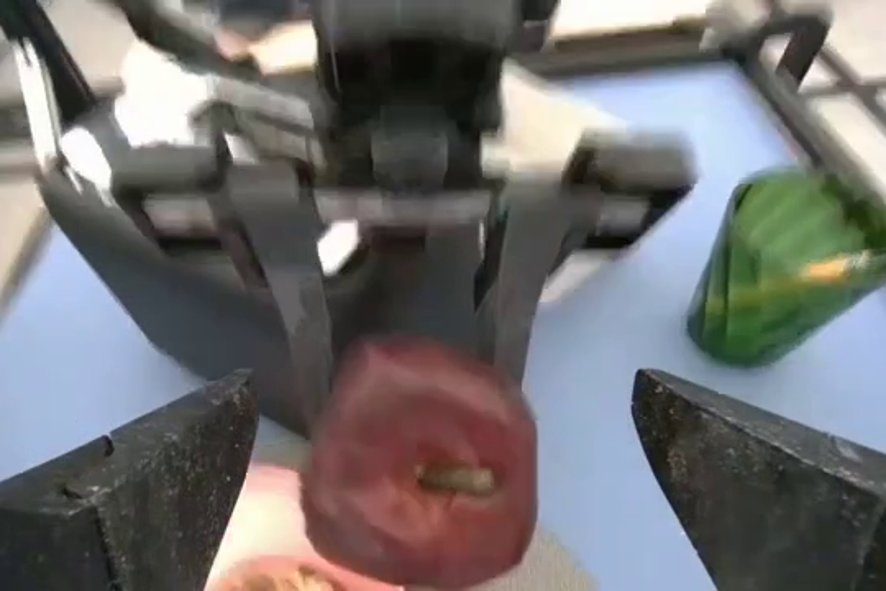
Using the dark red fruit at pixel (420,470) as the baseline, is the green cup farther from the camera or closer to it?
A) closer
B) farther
B)

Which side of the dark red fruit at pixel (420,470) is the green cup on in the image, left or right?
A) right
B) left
A)

